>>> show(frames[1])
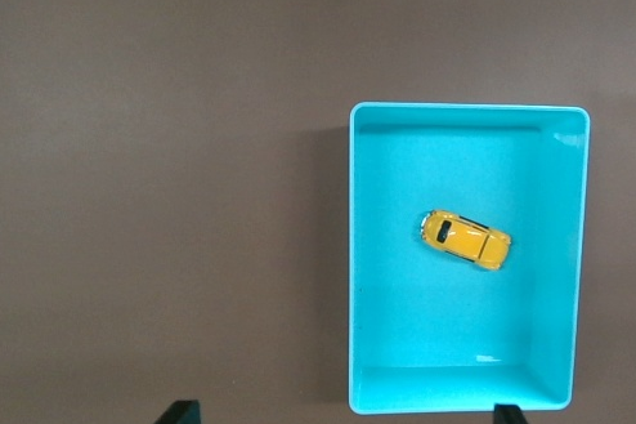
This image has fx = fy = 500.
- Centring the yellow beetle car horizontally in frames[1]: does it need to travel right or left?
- left
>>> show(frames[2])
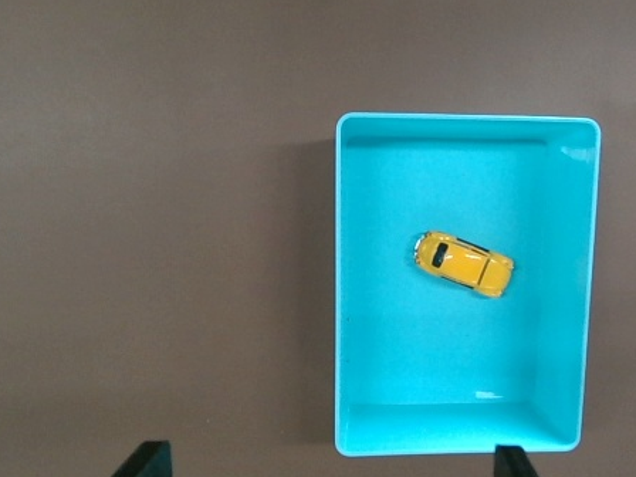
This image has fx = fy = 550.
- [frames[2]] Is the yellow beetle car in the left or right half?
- right
